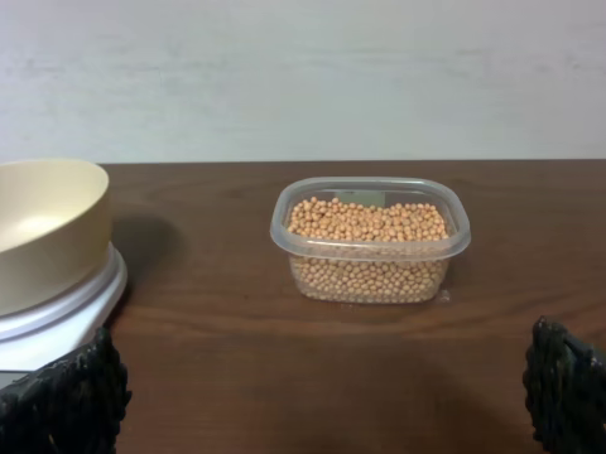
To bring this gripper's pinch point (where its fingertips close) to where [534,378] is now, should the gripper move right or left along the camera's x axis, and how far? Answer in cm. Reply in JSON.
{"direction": "right", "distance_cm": 4.7}

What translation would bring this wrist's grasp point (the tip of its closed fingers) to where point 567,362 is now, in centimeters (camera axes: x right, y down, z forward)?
(4.7, -0.9, -2.0)

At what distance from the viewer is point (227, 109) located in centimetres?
58.3

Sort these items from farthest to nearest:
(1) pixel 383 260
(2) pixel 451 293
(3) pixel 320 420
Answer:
(2) pixel 451 293 > (1) pixel 383 260 > (3) pixel 320 420

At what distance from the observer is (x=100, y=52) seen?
0.551 meters

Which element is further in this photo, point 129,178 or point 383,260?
point 129,178

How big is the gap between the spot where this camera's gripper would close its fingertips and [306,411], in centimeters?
19.3

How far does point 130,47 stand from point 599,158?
0.680 metres

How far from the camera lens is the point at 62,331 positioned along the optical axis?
0.311 metres

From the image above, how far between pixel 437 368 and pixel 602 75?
49.6 centimetres

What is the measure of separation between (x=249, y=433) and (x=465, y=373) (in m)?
0.152

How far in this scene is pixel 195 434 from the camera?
260 millimetres

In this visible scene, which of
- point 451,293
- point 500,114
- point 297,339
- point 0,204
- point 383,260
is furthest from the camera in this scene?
point 500,114

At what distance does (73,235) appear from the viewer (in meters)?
0.293

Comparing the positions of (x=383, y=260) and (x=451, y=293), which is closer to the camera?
(x=383, y=260)

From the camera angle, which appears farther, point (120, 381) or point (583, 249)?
point (583, 249)

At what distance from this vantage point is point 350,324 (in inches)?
13.03

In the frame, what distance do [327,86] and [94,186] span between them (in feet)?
1.092

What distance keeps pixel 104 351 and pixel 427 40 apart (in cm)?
54.6

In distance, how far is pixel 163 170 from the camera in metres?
0.614

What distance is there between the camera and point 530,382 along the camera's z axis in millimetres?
87

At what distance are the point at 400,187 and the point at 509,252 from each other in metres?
0.130

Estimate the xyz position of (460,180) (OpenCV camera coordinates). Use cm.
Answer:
(21.1, -6.2, 54.0)

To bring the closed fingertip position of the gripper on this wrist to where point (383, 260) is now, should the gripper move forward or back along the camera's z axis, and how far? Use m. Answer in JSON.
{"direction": "forward", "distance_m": 0.202}

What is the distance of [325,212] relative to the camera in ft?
1.249

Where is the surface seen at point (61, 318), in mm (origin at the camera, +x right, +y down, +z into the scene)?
(-185, 70, 319)

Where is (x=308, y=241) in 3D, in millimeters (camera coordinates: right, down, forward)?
(5, 11, 308)
